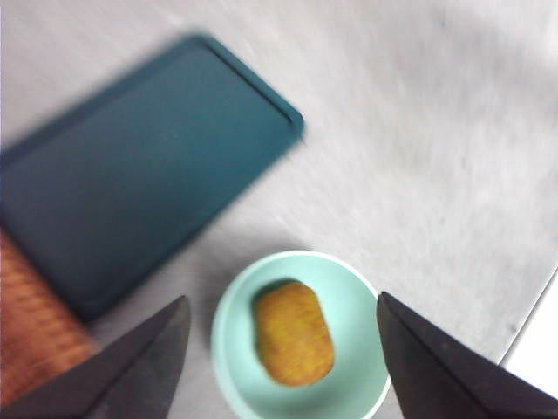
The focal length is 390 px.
Seen from the camera, which is farther off, the spot at (326, 308) or the spot at (480, 136)?
the spot at (480, 136)
The spot at (531, 257) — depth (inches)?
14.8 inches
i need the depth for the spot at (144, 302)
Report lengths in inches.
12.1 inches
Does the camera see the spot at (183, 337) from a shorter distance than the spot at (384, 255)? (yes/no)
yes
Quick sanity check: the spot at (336, 271) more than 7 inches out from the camera? (yes/no)
yes
Give the 3D distance separating the spot at (144, 302) and the spot at (531, 257). Report lengths in inches.
13.8 inches
